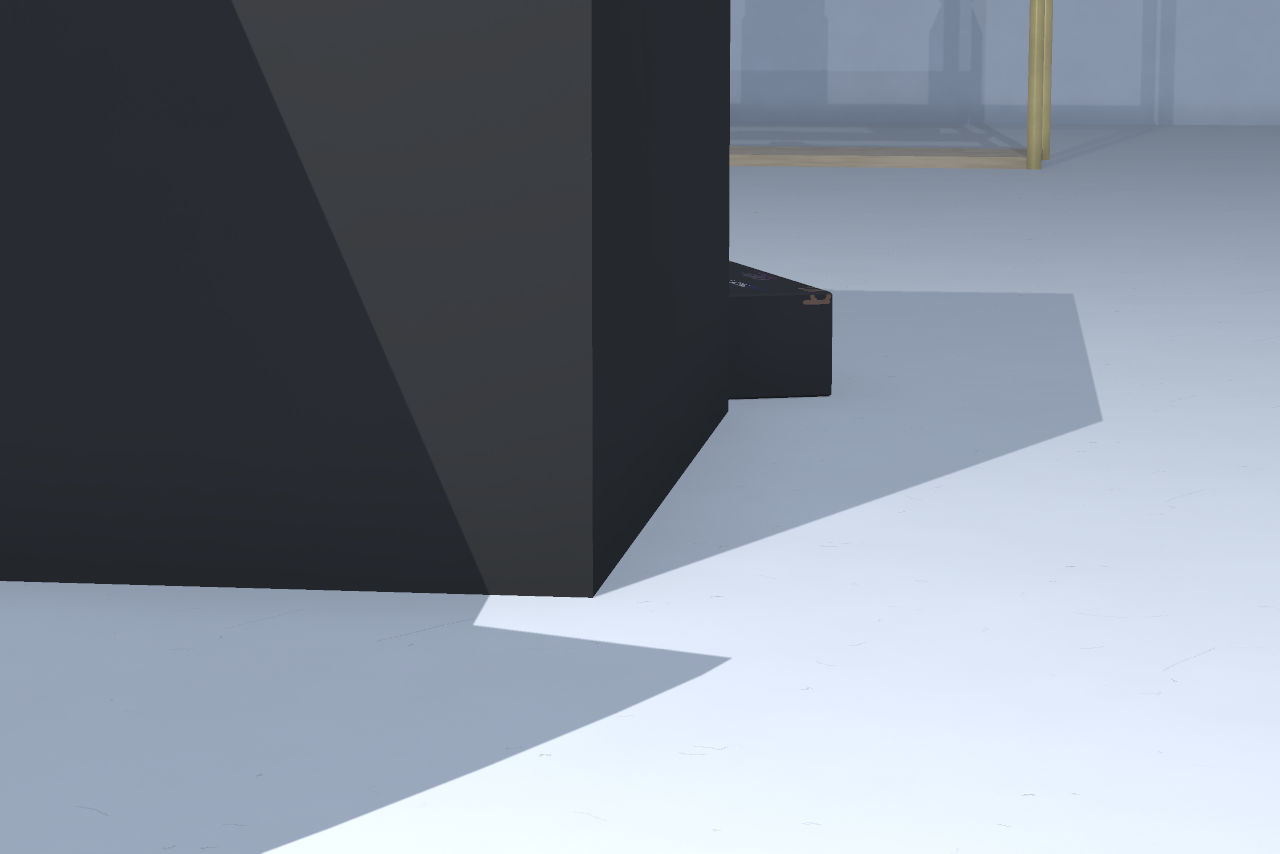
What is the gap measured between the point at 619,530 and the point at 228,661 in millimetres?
130

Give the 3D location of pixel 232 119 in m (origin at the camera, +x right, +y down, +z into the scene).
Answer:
(-0.091, -0.069, 0.606)

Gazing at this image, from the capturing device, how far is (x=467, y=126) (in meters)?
0.599

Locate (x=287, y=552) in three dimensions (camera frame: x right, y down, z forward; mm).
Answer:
(-80, 29, 619)

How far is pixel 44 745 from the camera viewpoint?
486mm

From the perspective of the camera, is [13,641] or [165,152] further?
[165,152]

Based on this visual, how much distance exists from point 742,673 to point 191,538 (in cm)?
15.0

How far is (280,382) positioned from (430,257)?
45mm

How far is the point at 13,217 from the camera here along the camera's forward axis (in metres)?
0.616

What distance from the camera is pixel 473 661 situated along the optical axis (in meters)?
0.550

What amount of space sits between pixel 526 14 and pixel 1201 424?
36.0 cm

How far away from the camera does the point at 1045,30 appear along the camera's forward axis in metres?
2.552

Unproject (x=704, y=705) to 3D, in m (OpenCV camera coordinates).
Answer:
(0.012, 0.053, 0.514)

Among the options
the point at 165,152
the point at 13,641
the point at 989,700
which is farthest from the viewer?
the point at 165,152

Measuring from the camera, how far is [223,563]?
2.039ft

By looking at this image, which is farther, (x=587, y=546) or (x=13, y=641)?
(x=587, y=546)

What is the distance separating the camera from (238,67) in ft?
1.982

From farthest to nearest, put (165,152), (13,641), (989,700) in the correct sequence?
(165,152) → (13,641) → (989,700)

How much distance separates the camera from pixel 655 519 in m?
0.707

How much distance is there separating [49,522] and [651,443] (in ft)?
0.533

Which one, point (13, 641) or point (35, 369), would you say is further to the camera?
point (35, 369)

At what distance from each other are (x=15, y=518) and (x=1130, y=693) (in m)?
0.262

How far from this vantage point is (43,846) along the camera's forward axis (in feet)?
1.399
